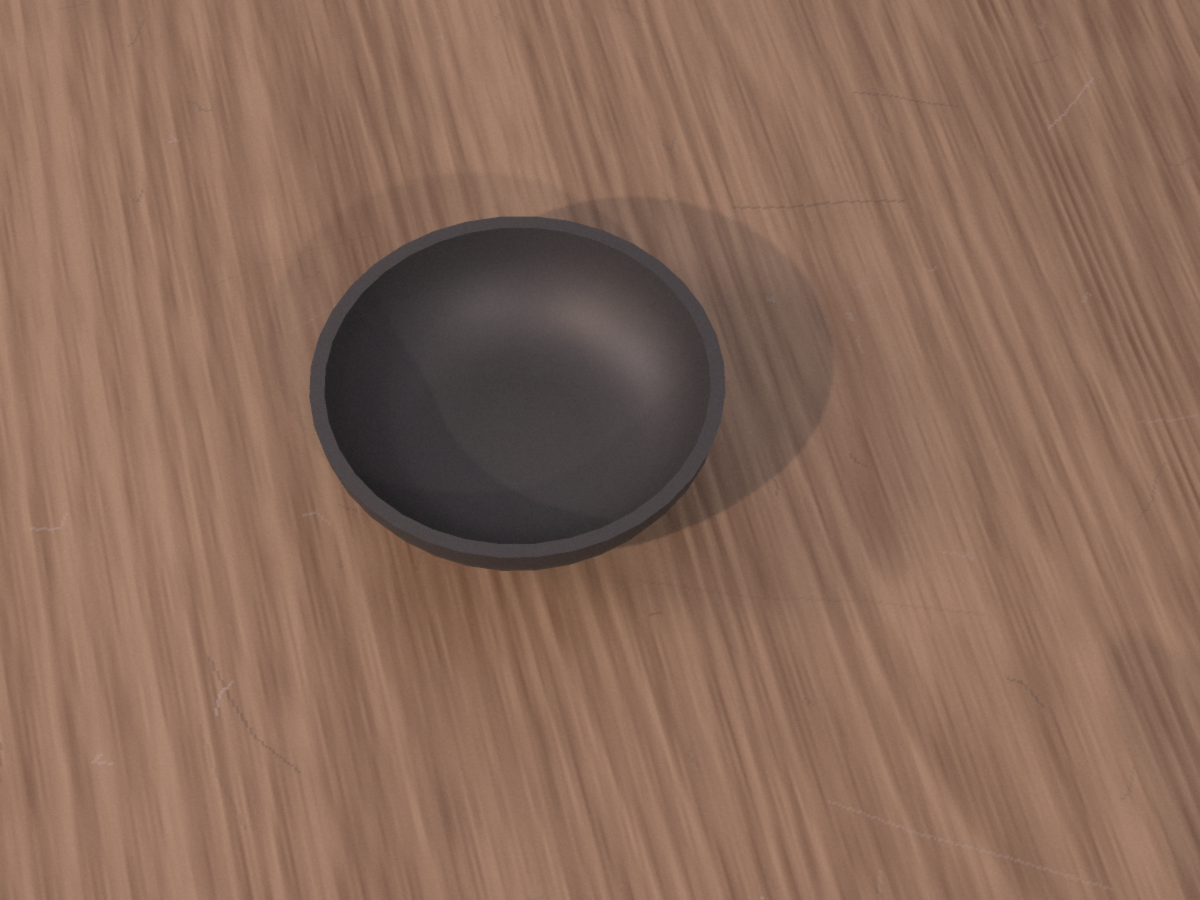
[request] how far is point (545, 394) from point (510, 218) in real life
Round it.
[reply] The distance is about 0.04m.
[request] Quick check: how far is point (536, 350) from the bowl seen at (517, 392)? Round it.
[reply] Roughly 0.01m in a straight line.
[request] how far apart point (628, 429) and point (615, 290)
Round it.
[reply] They're about 0.03m apart.
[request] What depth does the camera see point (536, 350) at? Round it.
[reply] Maybe 0.60m.
